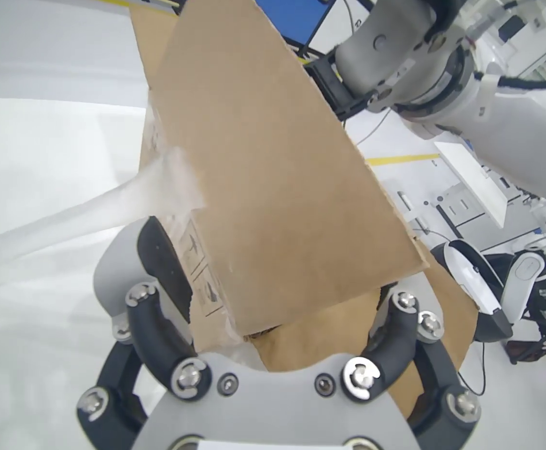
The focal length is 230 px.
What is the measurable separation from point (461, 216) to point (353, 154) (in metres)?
3.12

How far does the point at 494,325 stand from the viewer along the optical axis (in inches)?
53.25

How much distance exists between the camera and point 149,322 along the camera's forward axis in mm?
72

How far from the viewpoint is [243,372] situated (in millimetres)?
62

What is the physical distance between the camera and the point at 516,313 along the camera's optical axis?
1.35 meters

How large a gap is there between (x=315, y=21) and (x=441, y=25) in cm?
315.9

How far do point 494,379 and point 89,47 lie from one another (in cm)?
349.3

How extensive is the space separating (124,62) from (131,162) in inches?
54.70

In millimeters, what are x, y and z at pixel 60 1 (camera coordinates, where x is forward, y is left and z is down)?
(1268, 1337, -1397)

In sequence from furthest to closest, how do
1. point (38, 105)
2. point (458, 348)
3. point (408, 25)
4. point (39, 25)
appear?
point (39, 25), point (38, 105), point (458, 348), point (408, 25)

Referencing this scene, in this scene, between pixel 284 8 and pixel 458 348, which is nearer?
pixel 458 348

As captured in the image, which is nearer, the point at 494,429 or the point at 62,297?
the point at 62,297

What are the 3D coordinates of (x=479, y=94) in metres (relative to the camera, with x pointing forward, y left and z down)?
(0.160, -0.156, -0.099)

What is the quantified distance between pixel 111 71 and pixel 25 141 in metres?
1.28

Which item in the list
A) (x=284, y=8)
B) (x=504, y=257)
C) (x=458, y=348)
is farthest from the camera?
(x=284, y=8)

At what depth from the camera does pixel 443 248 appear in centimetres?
161.5

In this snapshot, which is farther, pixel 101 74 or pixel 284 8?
pixel 284 8

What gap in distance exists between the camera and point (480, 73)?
159 millimetres

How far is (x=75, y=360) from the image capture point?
0.22m

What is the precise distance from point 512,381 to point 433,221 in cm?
153.0

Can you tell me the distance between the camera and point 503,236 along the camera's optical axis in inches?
83.85

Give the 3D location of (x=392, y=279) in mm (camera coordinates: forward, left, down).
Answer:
(85, -45, 21)

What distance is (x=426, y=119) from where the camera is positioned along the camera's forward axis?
0.20 m
